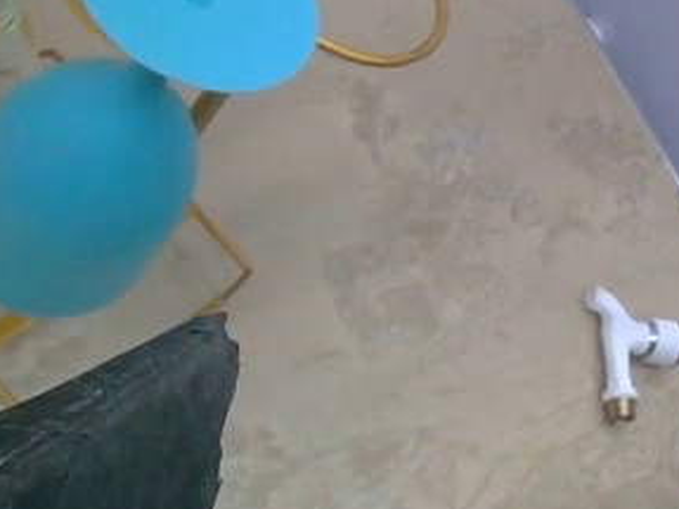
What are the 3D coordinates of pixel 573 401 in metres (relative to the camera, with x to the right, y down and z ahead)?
(0.176, 0.112, 0.762)

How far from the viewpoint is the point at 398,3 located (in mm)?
853

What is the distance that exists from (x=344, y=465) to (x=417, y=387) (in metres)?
0.078

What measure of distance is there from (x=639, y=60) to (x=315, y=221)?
17.13 inches

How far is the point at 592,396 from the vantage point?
2.528 feet

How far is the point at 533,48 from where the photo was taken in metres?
0.910

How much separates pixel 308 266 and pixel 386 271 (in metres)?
0.059

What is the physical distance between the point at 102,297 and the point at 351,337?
28.9 centimetres

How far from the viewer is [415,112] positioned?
809 mm

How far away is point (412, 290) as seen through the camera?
0.739 meters

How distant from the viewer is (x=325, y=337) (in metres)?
0.694

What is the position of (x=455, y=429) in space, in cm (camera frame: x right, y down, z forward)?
(8.0, 11.9, 70.6)

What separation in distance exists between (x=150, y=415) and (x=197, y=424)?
1.6cm

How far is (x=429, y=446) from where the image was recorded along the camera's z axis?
2.274ft

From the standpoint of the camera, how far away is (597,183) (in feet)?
2.859

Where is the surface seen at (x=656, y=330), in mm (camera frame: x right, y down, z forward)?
(249, 62, 783)

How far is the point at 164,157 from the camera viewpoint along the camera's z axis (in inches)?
15.10

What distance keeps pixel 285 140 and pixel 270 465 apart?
229 millimetres
